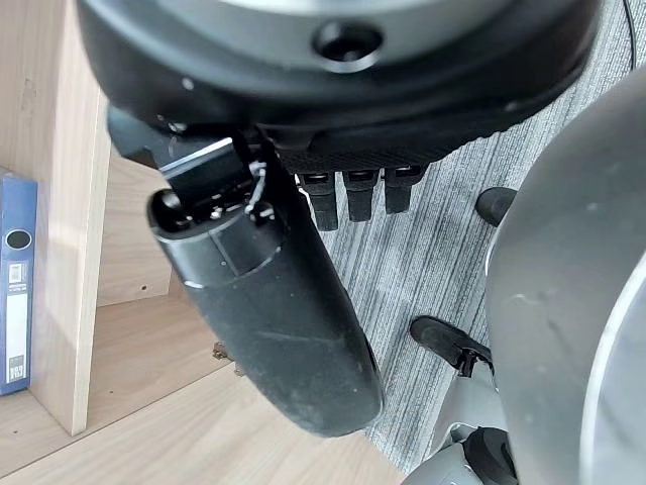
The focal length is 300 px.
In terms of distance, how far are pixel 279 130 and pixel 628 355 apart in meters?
0.103

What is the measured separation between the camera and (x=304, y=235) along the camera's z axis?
0.222 feet

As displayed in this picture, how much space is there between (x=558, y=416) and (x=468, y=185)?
1.795 feet

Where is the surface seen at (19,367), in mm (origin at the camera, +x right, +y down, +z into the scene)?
(-405, 157, 410)

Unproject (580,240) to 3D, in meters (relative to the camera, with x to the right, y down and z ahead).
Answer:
(0.074, -0.003, 0.088)

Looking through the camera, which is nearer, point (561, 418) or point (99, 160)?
point (561, 418)

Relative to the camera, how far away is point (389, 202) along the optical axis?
15.5 centimetres

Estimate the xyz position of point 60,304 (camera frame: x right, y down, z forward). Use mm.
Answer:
(-312, 65, 369)

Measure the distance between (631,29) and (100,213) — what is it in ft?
2.578

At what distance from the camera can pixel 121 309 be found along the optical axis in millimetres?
614

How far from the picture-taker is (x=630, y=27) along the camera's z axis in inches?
18.09

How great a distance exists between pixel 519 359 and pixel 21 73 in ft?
1.804

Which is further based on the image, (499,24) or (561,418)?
(561,418)

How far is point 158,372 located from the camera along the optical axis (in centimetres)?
52.9

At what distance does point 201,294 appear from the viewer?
0.063 meters

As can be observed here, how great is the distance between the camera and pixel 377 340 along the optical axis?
0.665 meters

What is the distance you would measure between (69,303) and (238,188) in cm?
41.5

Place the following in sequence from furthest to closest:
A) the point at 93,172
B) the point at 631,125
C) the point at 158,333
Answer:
the point at 158,333, the point at 93,172, the point at 631,125

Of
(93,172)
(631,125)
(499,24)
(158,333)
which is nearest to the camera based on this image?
(499,24)

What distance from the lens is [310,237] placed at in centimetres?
7.0

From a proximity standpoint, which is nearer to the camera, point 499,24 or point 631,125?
point 499,24

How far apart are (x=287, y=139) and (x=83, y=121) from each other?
1.188ft

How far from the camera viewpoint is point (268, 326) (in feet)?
0.221
